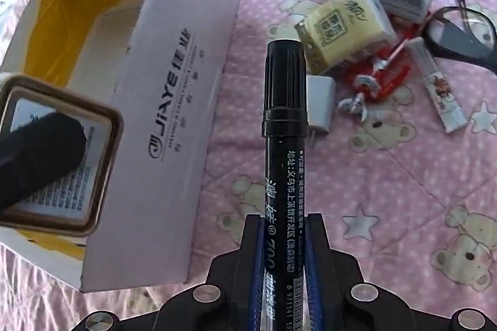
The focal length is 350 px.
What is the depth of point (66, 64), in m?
0.384
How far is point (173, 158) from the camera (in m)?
0.267
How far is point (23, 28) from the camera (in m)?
0.315
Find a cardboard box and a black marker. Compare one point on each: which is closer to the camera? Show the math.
Cardboard box: pixel (159, 71), depth ≈ 24.4 cm
Black marker: pixel (285, 128), depth ≈ 11.7 cm
Comparison: 11.7 < 24.4
Answer: black marker
